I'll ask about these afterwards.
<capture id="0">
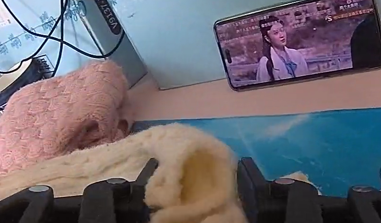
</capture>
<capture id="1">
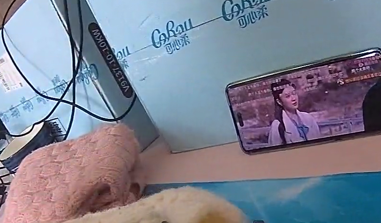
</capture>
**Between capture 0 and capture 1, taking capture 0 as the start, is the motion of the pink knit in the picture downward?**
yes

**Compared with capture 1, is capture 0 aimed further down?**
yes

